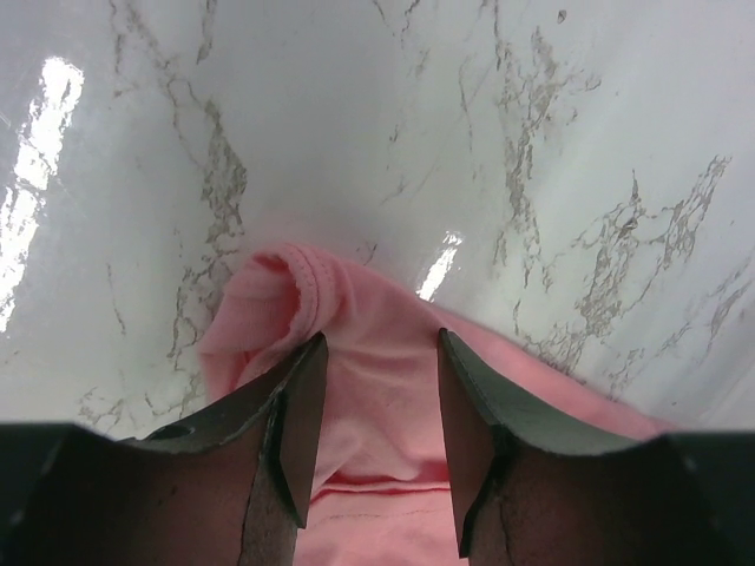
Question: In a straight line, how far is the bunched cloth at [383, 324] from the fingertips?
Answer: 7 millimeters

